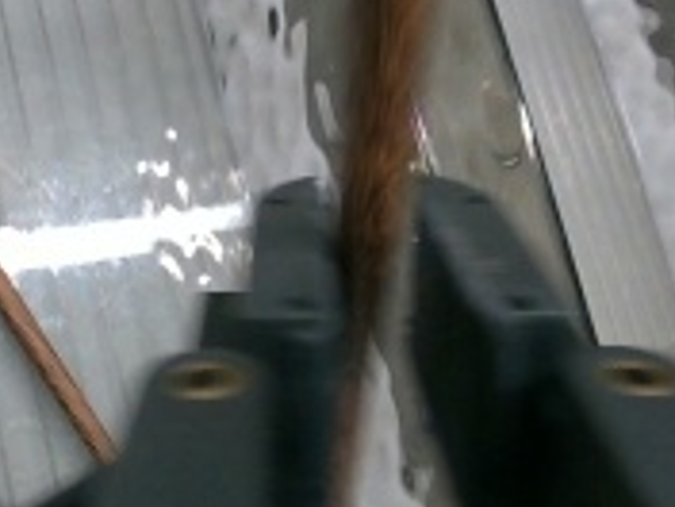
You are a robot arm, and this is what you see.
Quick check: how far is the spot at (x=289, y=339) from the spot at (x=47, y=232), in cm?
roughly 14.2 cm
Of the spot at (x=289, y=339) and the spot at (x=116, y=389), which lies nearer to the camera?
the spot at (x=289, y=339)
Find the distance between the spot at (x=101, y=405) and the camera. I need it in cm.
roughly 20.0 cm
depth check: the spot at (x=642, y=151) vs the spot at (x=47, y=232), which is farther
the spot at (x=642, y=151)
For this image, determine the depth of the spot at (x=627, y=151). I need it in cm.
roughly 34.1 cm
